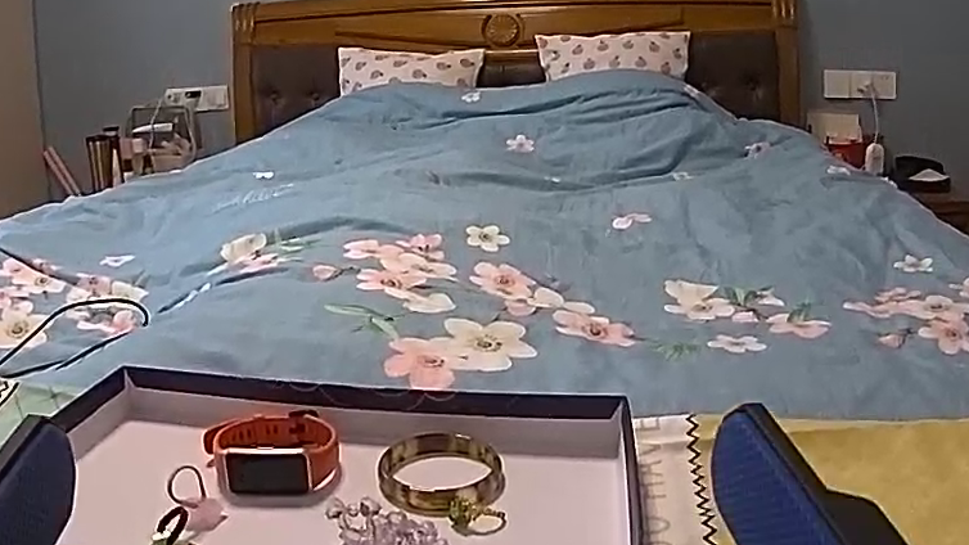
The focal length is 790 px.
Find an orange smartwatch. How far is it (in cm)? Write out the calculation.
Location: (258, 451)
Opposite edges: (212, 460), (339, 450)
Apparent size = √((339 − 212)² + (460 − 450)²) = 127 px
Actual size ≈ 6.4 cm
Distance = focal length × actual size / apparent size = 790 × 6.4 / 127 = 39.8 cm
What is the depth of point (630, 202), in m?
1.349
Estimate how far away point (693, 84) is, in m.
2.132
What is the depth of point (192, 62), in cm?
275.0
